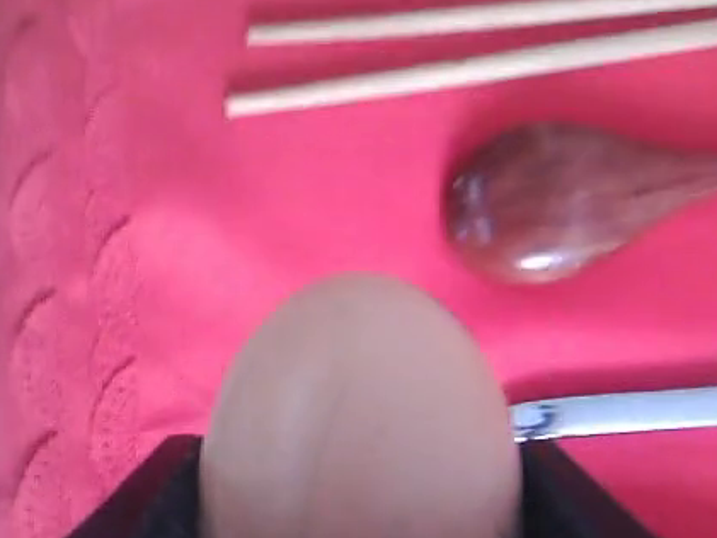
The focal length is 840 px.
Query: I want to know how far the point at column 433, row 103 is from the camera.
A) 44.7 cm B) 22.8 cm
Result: B
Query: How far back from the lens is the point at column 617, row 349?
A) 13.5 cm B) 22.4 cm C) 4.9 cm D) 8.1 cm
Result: B
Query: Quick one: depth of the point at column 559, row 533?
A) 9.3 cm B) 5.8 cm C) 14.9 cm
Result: A
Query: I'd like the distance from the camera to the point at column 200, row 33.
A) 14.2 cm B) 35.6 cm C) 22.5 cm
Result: C
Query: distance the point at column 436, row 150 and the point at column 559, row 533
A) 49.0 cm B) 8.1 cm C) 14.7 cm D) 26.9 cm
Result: C
